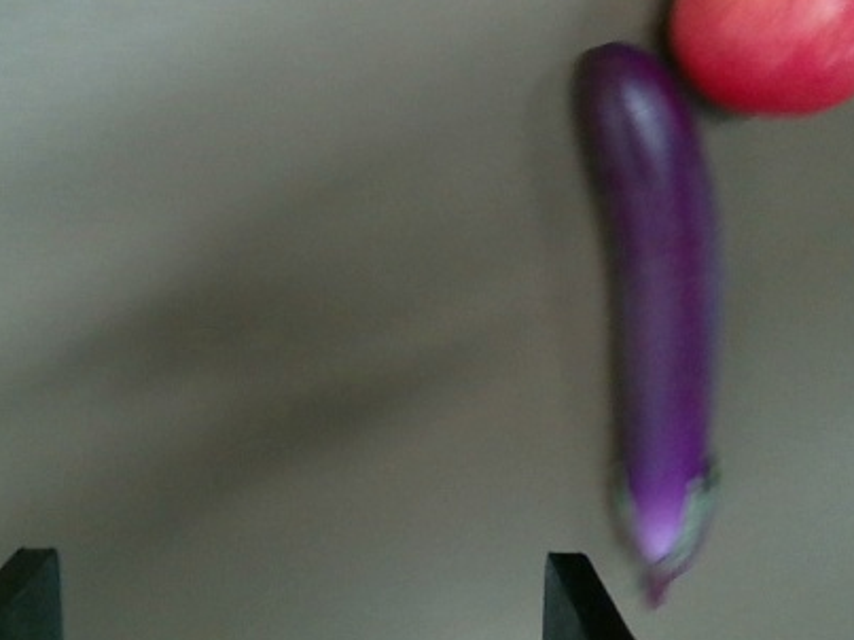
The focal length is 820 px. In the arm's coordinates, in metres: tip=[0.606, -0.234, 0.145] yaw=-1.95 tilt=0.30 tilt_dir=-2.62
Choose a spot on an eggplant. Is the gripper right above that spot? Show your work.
Eggplant: pixel (636, 121)
Where the gripper would land: (234, 320)
Gap right in the image ~ 0.145 m
Gap up in the image ~ 0.069 m
Image right, in the arm's axes = (cos(yaw), sin(yaw)) = (cos(-1.95), sin(-1.95)) = (-0.370, -0.929)
Image up, in the arm's axes = (-sin(yaw), cos(yaw)) = (0.929, -0.370)
Move = gap right * image right + gap up * image up = 0.145 * (-0.370, -0.929) + 0.069 * (0.929, -0.370) = (0.010, -0.160) m
Target = tip + move = (0.606, -0.234) + (0.010, -0.160) = (0.616, -0.394) m
Length of the move = sqrt(0.010**2 + (-0.160)**2) = 0.160 m
Lined up (within 0.02 m)? 0.160 >= 0.02, so no
